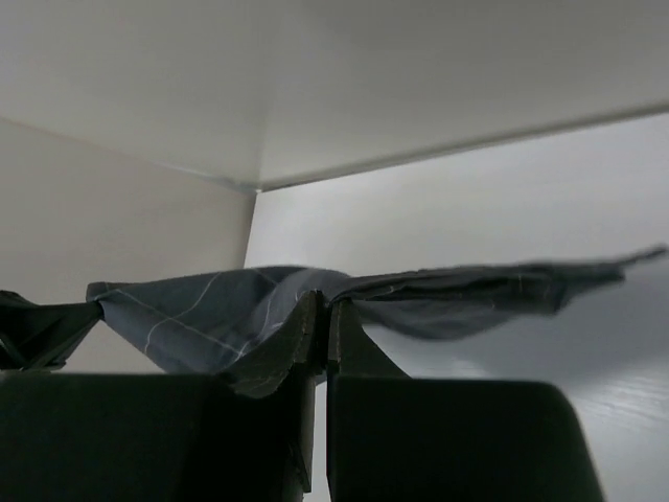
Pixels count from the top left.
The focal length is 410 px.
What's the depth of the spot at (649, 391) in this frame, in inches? Around 14 in
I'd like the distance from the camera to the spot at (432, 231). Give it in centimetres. Around 56 cm
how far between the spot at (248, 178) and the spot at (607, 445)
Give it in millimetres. Around 732 mm
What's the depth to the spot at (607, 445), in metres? Around 0.37 m
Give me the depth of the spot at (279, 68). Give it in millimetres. Around 407 mm
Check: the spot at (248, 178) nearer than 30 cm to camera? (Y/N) N
